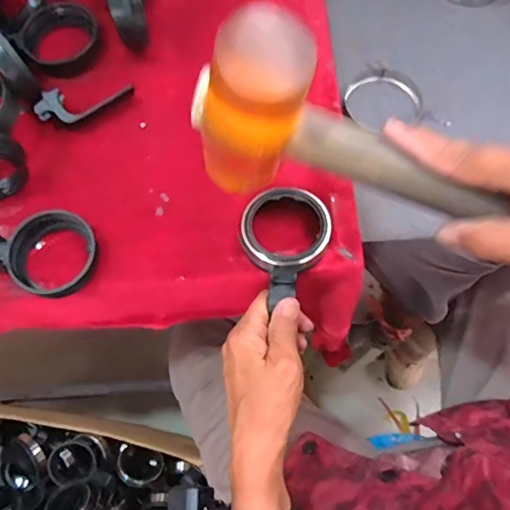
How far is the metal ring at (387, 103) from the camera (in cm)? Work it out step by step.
Endpoints: (342, 100), (422, 100)
True size ≈ 7.5 cm
Apparent size = 422 - 342 = 80 px
Focal length ≈ 480 px
Depth = focal length · true size / apparent size = 480 · 7.5 / 80 = 45.0 cm
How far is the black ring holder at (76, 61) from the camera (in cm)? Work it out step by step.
Endpoints: (15, 40), (101, 40)
True size ≈ 8.3 cm
Apparent size = 101 - 15 = 86 px
Depth = focal length · true size / apparent size = 480 · 8.3 / 86 = 46.3 cm
